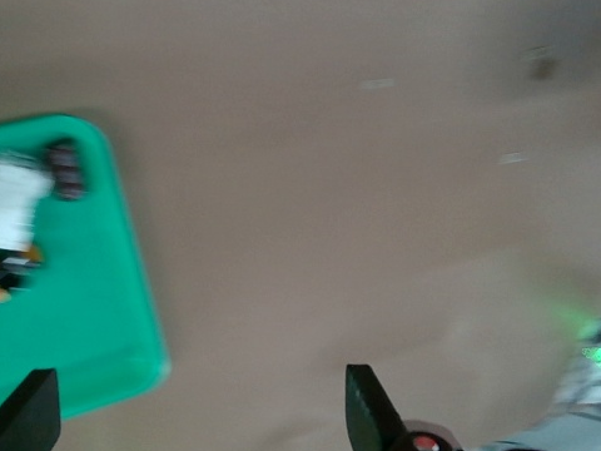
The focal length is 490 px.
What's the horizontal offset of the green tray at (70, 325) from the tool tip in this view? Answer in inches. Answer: 6.5 in to the left.
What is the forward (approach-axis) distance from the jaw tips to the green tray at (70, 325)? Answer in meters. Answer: 0.342 m.
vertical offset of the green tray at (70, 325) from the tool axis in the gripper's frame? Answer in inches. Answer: 4.3 in down.
